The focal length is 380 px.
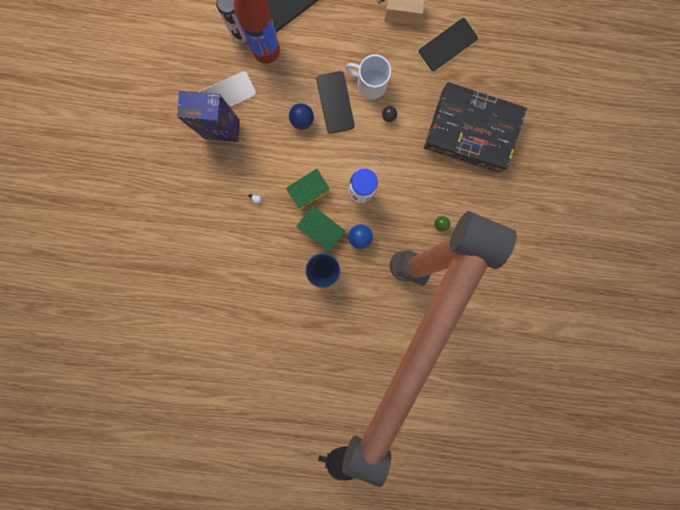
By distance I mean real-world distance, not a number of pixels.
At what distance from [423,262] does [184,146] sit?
720 mm

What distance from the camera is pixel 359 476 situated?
0.667m

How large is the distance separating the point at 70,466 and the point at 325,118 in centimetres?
119.3

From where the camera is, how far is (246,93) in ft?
3.335

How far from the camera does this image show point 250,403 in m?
1.047

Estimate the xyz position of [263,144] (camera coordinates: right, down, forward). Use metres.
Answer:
(-0.208, -0.303, 1.029)

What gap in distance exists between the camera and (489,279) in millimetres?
1043

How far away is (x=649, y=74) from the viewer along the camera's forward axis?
103.2 cm

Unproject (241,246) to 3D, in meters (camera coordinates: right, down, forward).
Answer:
(-0.270, -0.022, 1.035)

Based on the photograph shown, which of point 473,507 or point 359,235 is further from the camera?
point 473,507

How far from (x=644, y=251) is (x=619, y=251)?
2.80 inches

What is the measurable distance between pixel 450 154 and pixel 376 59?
31.1cm

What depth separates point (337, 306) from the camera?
3.418 ft

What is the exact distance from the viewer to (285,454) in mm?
1051

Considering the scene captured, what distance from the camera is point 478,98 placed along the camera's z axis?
3.194ft

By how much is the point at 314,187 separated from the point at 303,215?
87 millimetres

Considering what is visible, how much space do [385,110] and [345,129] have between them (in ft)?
0.382

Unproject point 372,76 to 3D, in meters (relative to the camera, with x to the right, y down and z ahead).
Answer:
(0.089, -0.483, 1.022)

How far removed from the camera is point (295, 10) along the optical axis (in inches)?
39.70
